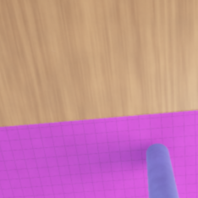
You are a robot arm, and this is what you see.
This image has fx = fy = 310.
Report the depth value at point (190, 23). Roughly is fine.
About 35 centimeters.

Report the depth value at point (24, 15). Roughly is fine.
About 37 centimeters.

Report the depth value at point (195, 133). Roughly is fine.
About 117 centimeters.

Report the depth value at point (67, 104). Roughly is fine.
About 39 centimeters.

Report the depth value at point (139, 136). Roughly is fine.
About 120 centimeters.

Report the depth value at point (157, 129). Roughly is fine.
About 118 centimeters.

